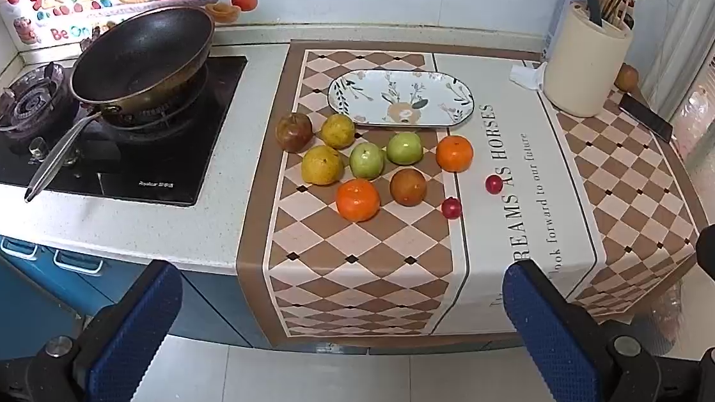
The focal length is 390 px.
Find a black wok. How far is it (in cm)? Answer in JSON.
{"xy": [143, 56], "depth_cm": 75.8}
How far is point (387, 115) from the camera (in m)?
0.720
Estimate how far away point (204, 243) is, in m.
0.557
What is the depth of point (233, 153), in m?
0.674
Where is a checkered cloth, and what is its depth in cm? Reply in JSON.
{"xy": [357, 270], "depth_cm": 52.8}
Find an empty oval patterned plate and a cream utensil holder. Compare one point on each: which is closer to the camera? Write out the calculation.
Empty oval patterned plate: at (400, 98), depth ≈ 75.3 cm
Cream utensil holder: at (584, 69), depth ≈ 65.0 cm
Comparison: 65.0 < 75.3
Closer to the camera: cream utensil holder
